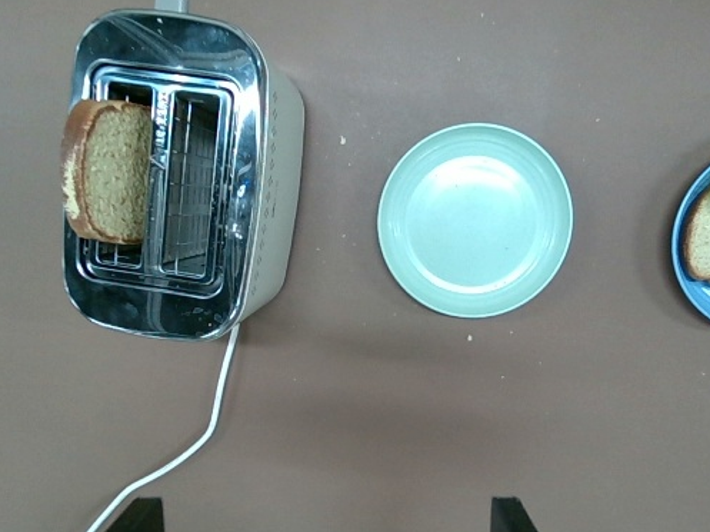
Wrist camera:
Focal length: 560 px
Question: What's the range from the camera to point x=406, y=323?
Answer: 60.9 cm

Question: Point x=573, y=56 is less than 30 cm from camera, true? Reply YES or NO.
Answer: NO

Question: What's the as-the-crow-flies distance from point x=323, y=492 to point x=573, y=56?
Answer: 54.9 cm

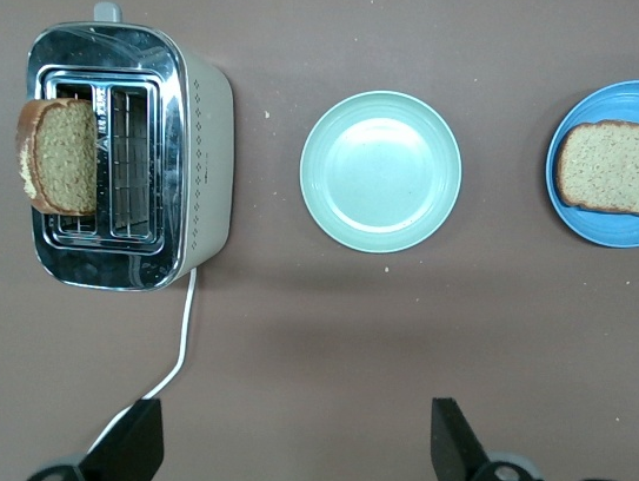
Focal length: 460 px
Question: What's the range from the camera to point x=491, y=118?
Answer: 56.0 cm

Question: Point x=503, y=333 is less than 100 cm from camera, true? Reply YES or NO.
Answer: YES

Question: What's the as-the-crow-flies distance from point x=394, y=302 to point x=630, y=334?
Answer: 31.2 cm

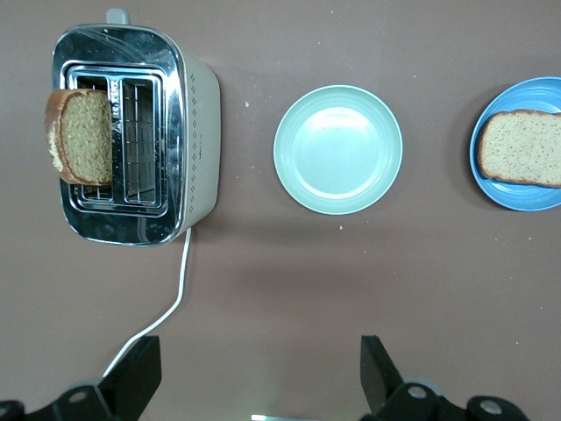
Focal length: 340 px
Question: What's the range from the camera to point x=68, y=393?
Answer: 10.4 cm

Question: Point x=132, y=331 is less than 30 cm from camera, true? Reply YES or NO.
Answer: NO

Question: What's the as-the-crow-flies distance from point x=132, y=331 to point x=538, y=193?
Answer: 74.0 cm

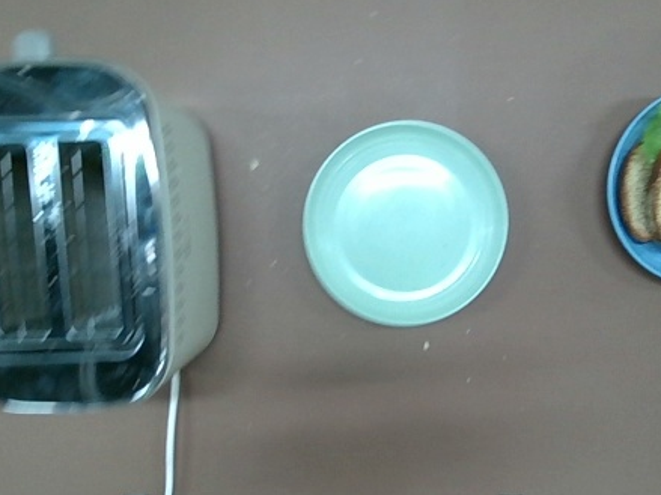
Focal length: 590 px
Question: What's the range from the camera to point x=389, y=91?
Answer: 58.7 cm

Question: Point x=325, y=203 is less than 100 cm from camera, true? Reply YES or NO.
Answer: YES

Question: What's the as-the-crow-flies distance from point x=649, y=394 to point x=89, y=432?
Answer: 59.2 cm

